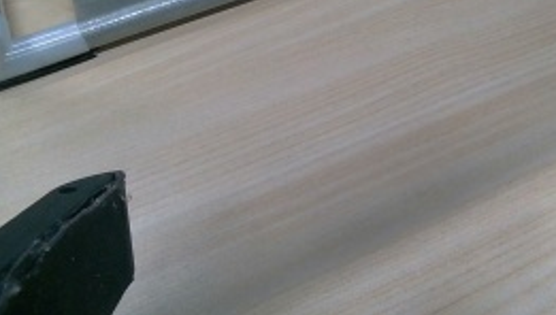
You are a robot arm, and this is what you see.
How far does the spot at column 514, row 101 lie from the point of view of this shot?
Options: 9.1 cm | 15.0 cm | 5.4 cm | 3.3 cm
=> 15.0 cm
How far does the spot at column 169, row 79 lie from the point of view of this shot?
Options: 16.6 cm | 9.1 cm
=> 16.6 cm
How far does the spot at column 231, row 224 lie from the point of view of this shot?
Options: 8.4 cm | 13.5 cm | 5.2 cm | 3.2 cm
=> 13.5 cm
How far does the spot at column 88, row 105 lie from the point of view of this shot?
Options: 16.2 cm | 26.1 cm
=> 16.2 cm
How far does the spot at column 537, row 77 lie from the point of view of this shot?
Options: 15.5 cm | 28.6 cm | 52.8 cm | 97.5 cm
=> 15.5 cm
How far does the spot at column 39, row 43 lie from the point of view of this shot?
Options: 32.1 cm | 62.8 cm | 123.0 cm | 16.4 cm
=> 16.4 cm
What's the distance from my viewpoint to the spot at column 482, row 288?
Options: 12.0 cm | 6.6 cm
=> 12.0 cm
